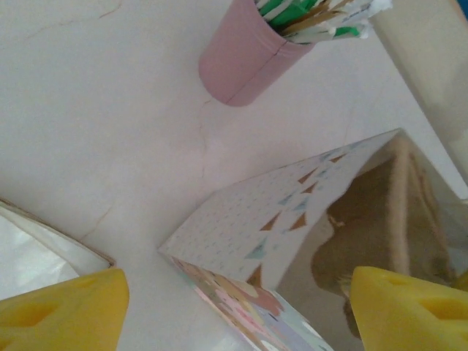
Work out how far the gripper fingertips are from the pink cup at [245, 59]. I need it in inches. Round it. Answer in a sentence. Distance is 11 inches.
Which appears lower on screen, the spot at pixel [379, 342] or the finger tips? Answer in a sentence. In the photo, the spot at pixel [379, 342] appears lower than the finger tips.
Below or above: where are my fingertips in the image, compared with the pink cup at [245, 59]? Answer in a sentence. The fingertips appear below the pink cup at [245, 59] in the image.
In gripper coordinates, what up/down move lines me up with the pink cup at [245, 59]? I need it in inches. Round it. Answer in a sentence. You'd move 2 inches up.
